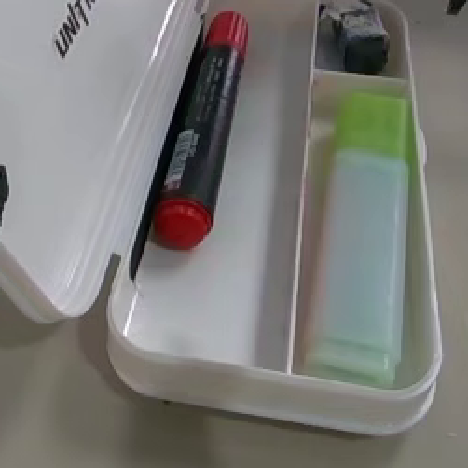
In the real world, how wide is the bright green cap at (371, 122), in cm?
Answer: 2.3 cm.
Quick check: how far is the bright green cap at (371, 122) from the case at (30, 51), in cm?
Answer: 11.4 cm.
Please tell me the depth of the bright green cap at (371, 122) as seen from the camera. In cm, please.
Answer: 24.4 cm.
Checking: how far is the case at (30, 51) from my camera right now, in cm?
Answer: 19.7 cm.
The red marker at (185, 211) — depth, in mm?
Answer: 214 mm.
